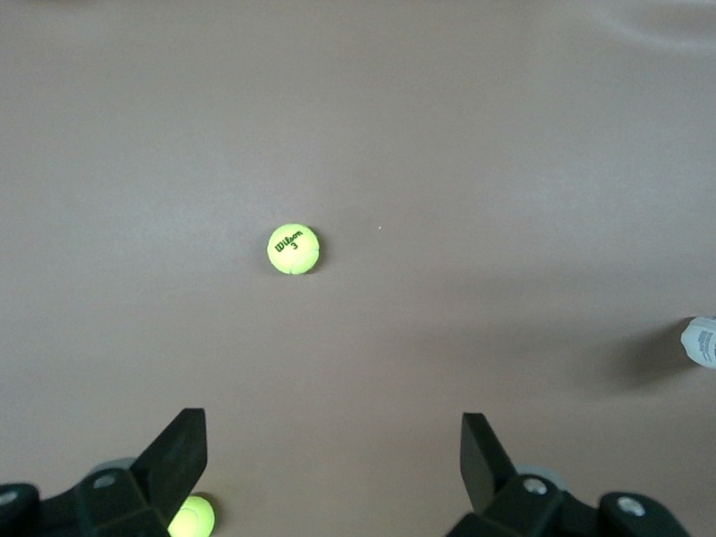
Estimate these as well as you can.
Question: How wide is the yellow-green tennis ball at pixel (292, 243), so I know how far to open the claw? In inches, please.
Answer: Maybe 2.6 inches.

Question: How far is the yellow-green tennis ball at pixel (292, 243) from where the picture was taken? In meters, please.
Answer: It's roughly 0.560 meters from the lens.

